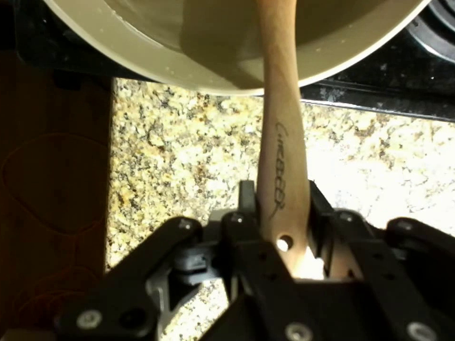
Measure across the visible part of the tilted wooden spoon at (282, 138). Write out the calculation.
True span ≈ 1.9 cm
Edge pixels: (262, 138), (304, 138)
Span in pixels = 304 − 262 = 42 px
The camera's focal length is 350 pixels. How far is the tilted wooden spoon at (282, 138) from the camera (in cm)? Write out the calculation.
Distance = focal length × true span / span in pixels = 350 × 1.9 / 42 = 15.8 cm
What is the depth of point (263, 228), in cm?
14.5
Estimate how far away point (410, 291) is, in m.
0.083
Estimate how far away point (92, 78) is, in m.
1.144
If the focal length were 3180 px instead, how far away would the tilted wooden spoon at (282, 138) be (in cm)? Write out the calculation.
Distance = focal length × true span / span in pixels = 3180 × 1.9 / 42 = 143.9 cm
